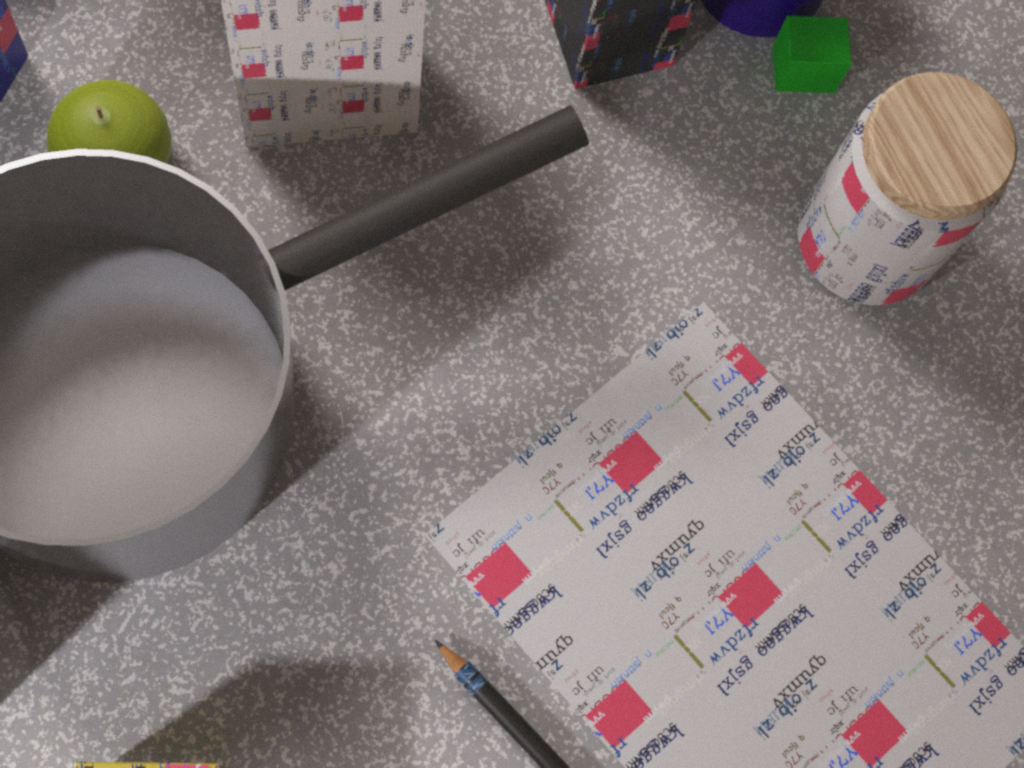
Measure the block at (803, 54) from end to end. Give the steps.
True size ≈ 4.7 cm
Edge pixels: (773, 54), (850, 54)
Size in pixels = 850 − 773 = 77 px
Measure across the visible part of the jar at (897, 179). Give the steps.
True size ≈ 8.2 cm
Edge pixels: (848, 134), (963, 241)
Size in pixels = √((963 − 848)² + (241 − 134)²) = 157 px
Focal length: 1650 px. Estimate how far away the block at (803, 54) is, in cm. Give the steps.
Depth = focal length × true size / size in pixels = 1650 × 4.7 / 77 = 100.7 cm
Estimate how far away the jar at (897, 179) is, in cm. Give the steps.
Depth = focal length × true size / size in pixels = 1650 × 8.2 / 157 = 86.2 cm
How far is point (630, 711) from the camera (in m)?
0.875
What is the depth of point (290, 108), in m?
0.910
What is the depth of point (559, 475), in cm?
90.9
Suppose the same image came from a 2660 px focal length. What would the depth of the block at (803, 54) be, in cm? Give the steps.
Depth = focal length × true size / size in pixels = 2660 × 4.7 / 77 = 162.4 cm
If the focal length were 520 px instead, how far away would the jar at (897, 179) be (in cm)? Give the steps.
Depth = focal length × true size / size in pixels = 520 × 8.2 / 157 = 27.2 cm
